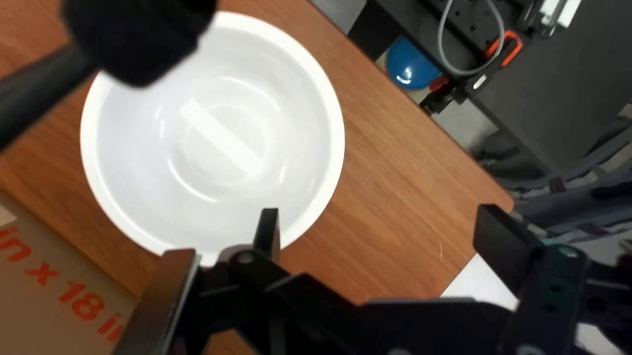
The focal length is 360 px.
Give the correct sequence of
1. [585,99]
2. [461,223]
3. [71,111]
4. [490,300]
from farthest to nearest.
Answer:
[490,300]
[585,99]
[461,223]
[71,111]

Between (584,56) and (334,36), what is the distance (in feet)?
1.09

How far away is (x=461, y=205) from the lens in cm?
39.8

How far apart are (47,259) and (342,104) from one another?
12.46 inches

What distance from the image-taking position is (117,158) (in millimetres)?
307

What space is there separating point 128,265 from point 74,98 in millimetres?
171

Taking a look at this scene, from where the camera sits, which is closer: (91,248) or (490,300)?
(91,248)

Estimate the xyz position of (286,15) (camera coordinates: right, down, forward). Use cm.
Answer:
(-3.1, -17.1, 37.6)

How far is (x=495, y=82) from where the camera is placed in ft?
1.48

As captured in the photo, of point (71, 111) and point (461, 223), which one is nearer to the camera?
point (71, 111)

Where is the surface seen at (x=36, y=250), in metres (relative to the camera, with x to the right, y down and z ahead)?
(-0.254, 0.065, 0.329)

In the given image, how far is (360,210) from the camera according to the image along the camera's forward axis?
38.6cm

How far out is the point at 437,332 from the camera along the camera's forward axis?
3.34 inches

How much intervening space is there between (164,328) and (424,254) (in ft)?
1.15

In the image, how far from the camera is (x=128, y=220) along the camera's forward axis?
0.968ft

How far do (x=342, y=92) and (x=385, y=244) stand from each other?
16.9 centimetres

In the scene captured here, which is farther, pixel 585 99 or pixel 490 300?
pixel 490 300

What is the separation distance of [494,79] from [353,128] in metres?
0.21

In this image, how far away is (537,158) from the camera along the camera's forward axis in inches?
18.16

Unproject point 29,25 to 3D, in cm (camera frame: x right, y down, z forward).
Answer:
(-27.6, -14.8, 34.9)

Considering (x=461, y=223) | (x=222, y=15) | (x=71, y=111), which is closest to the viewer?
(x=222, y=15)

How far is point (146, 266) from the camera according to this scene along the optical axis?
0.36 meters

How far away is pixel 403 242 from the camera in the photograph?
1.287 feet
